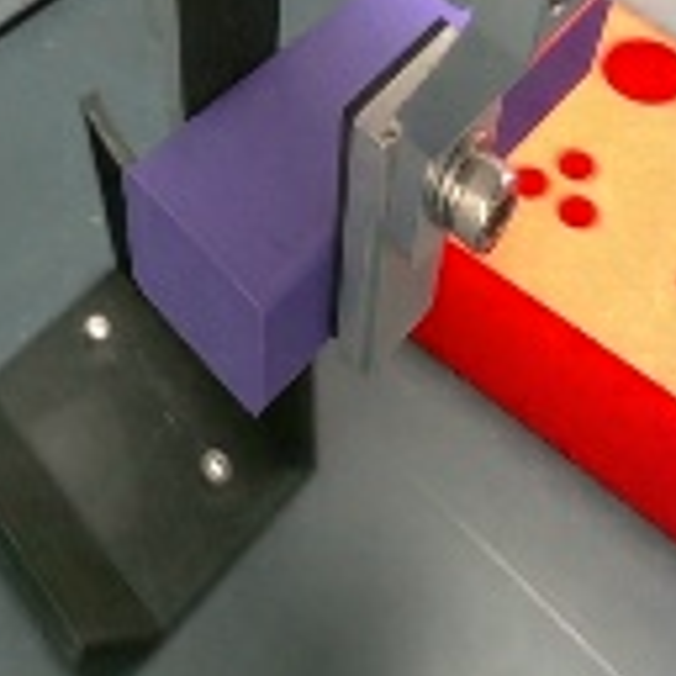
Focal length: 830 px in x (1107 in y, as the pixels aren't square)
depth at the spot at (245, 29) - 15 centimetres
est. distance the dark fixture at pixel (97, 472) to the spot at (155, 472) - 2 centimetres
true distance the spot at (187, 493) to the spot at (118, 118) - 19 centimetres
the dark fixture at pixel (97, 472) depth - 31 centimetres
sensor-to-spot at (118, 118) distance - 42 centimetres
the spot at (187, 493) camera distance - 30 centimetres
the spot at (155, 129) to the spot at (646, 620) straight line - 28 centimetres
